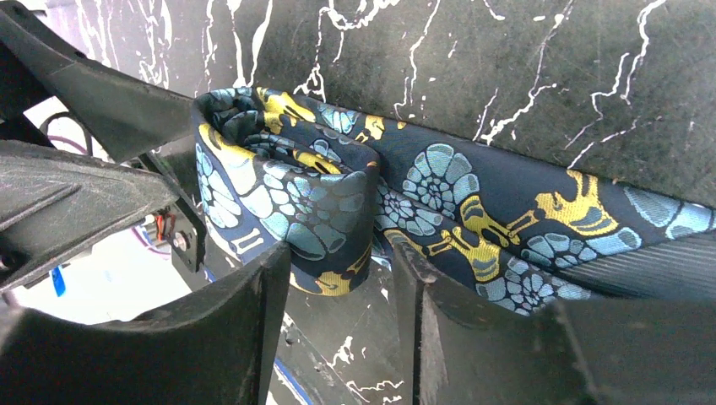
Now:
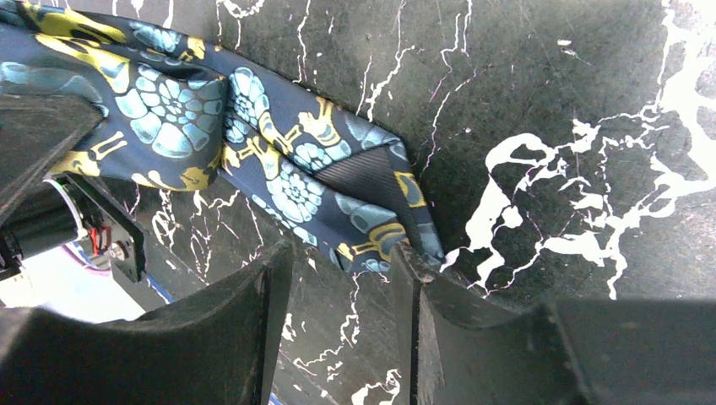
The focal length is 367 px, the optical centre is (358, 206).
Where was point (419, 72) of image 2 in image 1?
[557, 115]
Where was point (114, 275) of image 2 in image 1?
[173, 261]
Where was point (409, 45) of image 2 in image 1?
[550, 83]
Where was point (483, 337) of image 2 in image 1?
on the gripper
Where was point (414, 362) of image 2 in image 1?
on the gripper
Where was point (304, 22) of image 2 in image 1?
[420, 42]
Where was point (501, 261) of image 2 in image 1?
hidden
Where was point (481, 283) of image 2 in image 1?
hidden
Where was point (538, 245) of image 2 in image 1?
hidden
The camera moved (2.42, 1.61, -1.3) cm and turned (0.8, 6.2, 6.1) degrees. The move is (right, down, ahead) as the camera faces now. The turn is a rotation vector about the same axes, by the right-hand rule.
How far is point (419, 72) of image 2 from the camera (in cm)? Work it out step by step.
In image 1: (557, 115)
Lens distortion: small
Corrected for the turn = (557, 115) rotated by (-0.8, -6.2, -6.1) degrees = (498, 107)
Shift in x = 498 − 419 = 79 px
Pixels from centre = 498 − 358 = 140 px
Depth = (focal length × move right − pixels from centre × move ahead) ÷ shift = (367 × 2.42 − 140 × (-1.3)) ÷ 79 = (888.14 − (-182)) ÷ 79 = 1070.14 ÷ 79 = 13.5 cm
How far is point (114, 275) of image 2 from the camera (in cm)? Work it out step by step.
In image 1: (173, 261)
Lens distortion: small
Corrected for the turn = (173, 261) rotated by (-0.8, -6.2, -6.1) degrees = (127, 293)
Shift in y = 293 − 275 = 18 px
Pixels from centre = 293 − 206 = 87 px
Depth = (focal length × move down − pixels from centre × move ahead) ÷ shift = (367 × 1.61 − 87 × (-1.3)) ÷ 18 = (590.87 − (-113.1)) ÷ 18 = 703.97 ÷ 18 = 39.1 cm
